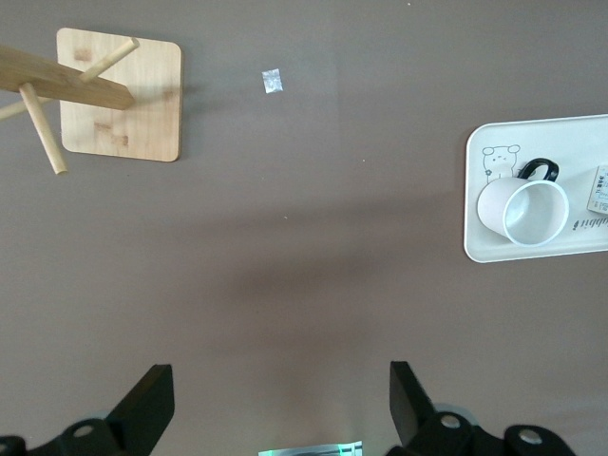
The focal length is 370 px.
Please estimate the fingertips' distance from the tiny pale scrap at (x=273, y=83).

about 44.9 centimeters

